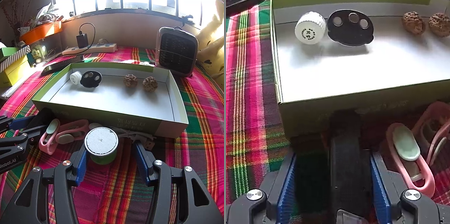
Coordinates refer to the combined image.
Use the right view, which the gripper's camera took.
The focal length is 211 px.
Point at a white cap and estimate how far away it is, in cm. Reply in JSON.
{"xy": [310, 28], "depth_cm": 18.0}
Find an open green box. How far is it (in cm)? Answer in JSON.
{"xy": [401, 98], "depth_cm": 12.8}
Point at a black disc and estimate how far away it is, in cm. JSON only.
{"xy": [350, 27], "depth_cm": 19.2}
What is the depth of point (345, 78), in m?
0.17
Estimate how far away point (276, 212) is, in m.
0.07
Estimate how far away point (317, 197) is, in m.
0.11
